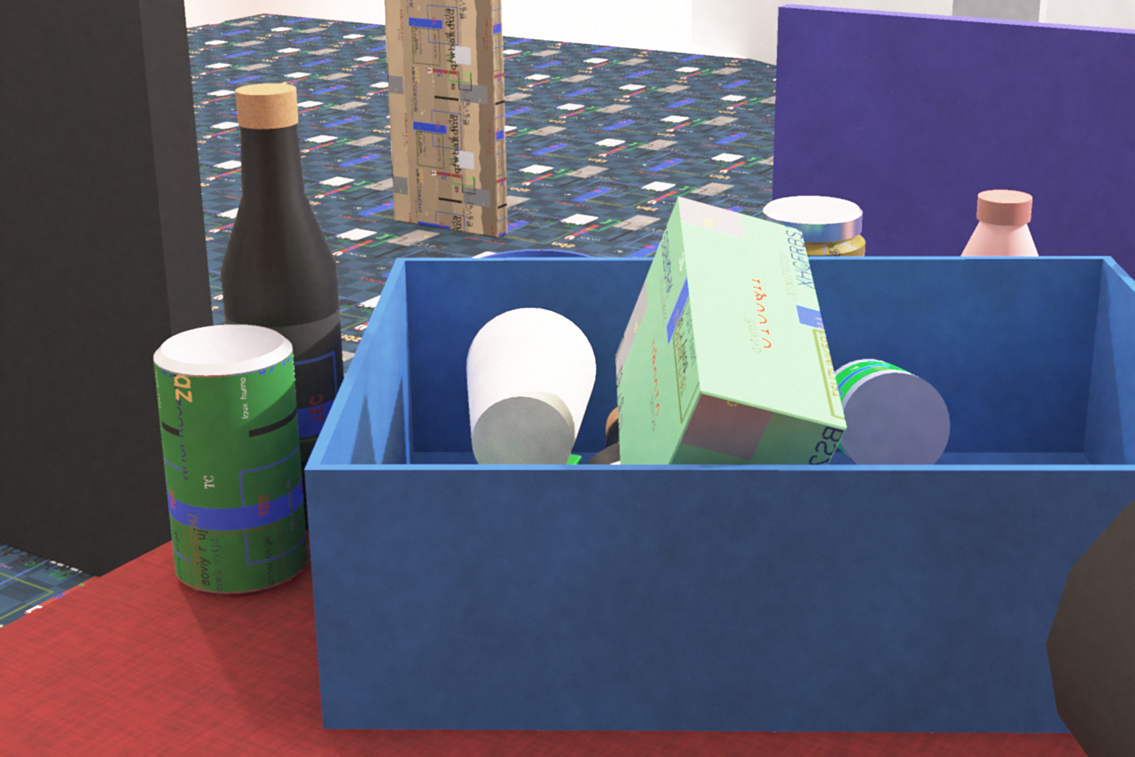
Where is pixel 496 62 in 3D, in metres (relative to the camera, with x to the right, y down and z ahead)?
(-0.152, -0.675, 3.616)

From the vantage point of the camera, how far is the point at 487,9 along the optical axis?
3.578m

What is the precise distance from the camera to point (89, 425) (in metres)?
2.139

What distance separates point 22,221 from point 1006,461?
1.470m

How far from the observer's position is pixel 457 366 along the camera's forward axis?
38.39 inches

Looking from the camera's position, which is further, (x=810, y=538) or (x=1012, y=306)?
(x=1012, y=306)

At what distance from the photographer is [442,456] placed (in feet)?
3.244

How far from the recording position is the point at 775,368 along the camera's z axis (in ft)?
2.305

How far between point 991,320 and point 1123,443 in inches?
4.06

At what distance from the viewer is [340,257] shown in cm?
362.2

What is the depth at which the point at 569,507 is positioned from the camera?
68.1cm

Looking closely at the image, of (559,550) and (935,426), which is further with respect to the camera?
(935,426)

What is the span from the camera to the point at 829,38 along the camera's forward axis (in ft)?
4.573

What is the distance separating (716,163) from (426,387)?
11.469 ft

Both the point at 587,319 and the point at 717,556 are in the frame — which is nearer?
the point at 717,556

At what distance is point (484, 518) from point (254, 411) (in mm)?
170

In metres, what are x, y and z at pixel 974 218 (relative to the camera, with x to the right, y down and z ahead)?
(0.329, -0.130, 1.372)
